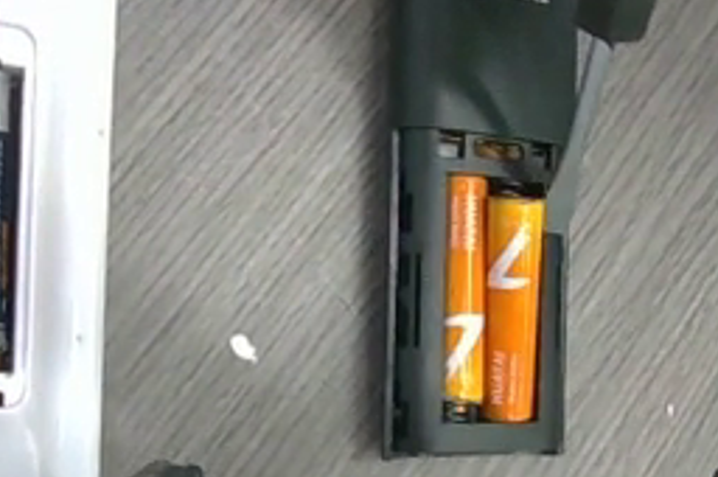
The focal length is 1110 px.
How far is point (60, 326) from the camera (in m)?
0.17
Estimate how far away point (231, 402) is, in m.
0.20
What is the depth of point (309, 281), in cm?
20.5
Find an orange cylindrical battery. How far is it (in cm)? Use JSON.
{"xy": [514, 217], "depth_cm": 20.7}
